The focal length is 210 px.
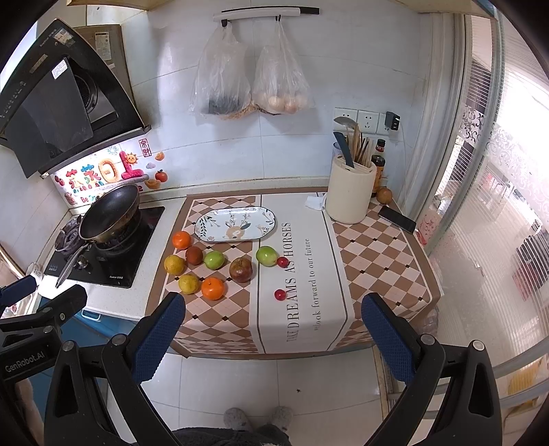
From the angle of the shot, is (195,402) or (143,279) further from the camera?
(195,402)

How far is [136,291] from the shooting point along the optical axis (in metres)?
0.553

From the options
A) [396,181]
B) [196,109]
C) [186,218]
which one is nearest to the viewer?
[196,109]

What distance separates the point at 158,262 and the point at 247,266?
32.3 cm

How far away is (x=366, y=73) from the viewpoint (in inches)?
20.45

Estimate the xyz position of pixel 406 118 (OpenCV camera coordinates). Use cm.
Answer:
(52.4, -45.2, 62.4)

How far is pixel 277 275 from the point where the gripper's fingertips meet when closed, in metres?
0.465

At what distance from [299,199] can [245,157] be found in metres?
0.266

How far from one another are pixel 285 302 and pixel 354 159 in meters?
0.478

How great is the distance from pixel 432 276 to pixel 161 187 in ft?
3.684

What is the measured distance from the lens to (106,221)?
0.693 metres

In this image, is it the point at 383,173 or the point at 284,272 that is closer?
the point at 284,272

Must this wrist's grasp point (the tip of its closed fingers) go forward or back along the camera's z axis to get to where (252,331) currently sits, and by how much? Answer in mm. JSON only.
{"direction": "forward", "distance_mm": 376}

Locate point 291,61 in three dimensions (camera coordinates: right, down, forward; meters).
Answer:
(0.052, -0.494, 0.460)

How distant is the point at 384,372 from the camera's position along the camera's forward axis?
0.929 metres

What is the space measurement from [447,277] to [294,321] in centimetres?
65.6

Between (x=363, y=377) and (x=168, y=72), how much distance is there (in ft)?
5.595

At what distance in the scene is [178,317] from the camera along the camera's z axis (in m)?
0.097

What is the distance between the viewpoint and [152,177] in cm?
80.3

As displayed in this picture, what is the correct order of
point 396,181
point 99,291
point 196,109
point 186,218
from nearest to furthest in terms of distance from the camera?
point 196,109, point 99,291, point 186,218, point 396,181

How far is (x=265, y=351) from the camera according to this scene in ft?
2.083

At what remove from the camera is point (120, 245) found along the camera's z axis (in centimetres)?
63.3

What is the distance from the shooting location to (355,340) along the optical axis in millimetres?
612

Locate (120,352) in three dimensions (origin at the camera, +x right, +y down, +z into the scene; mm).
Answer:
(-58, 45, 55)

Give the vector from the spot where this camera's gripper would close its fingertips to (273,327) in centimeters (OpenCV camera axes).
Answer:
(-0.1, 19.8, 36.0)

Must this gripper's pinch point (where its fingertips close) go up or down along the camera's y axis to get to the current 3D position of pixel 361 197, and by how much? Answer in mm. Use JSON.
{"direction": "up", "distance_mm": 149}

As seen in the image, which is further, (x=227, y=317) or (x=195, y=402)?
(x=195, y=402)
